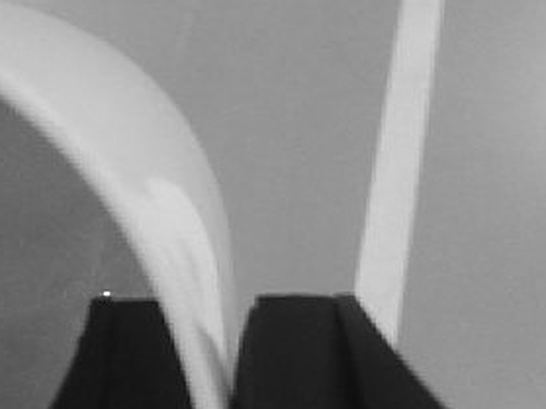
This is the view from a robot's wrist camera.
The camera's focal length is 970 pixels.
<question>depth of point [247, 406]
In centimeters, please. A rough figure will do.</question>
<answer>10 centimeters.</answer>
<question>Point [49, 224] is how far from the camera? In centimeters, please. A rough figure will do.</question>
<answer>19 centimeters.</answer>
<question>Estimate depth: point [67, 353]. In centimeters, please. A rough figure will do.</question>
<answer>19 centimeters.</answer>
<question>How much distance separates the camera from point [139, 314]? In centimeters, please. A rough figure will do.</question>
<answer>11 centimeters.</answer>
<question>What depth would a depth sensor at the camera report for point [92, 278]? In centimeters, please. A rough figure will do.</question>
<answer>19 centimeters.</answer>
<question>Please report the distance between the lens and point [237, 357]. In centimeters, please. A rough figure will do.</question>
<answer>10 centimeters.</answer>
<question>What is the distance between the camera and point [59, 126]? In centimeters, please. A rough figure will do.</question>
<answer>10 centimeters.</answer>
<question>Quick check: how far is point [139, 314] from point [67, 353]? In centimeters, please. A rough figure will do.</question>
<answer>8 centimeters.</answer>
